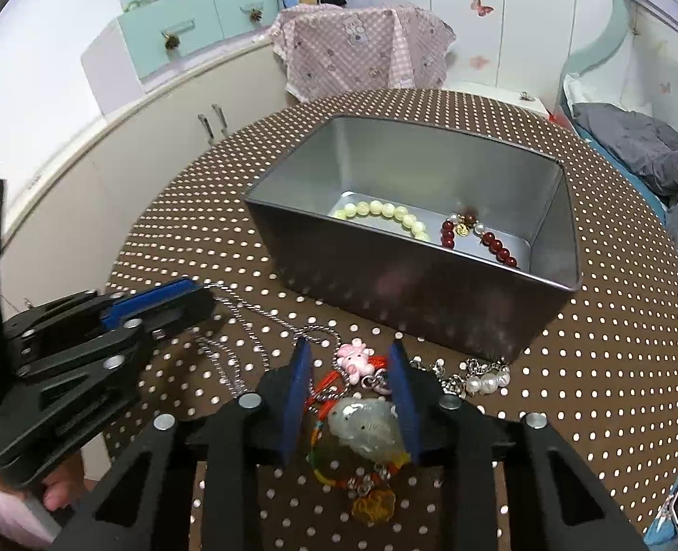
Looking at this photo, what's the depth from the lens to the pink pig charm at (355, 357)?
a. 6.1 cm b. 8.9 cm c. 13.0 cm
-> c
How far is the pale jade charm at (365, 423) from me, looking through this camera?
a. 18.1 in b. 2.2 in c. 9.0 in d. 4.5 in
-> d
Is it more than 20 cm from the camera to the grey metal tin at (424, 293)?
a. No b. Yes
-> a
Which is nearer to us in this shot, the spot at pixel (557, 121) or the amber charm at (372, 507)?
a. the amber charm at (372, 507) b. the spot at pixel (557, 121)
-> a
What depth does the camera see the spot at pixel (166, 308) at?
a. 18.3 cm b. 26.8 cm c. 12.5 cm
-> c
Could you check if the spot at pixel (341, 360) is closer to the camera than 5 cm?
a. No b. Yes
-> a
